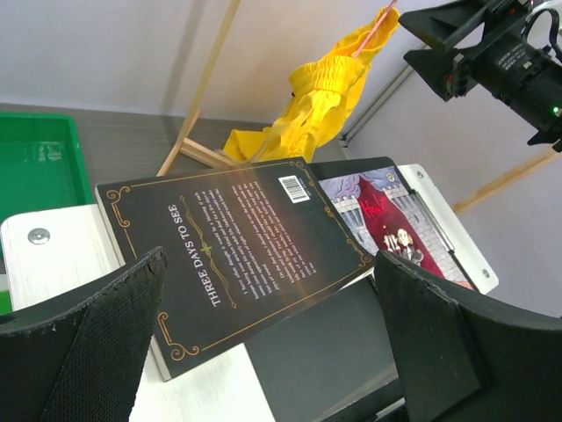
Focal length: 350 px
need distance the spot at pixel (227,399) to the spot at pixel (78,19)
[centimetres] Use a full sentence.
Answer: The straight-line distance between the spot at pixel (227,399) and the spot at pixel (78,19) is 63.5 cm.
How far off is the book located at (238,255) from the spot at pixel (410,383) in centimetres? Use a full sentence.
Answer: The spot at pixel (410,383) and the book located at (238,255) sit about 17.3 cm from each other.
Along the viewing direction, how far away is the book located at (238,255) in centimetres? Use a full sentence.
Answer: The book located at (238,255) appears at a camera distance of 26.8 cm.
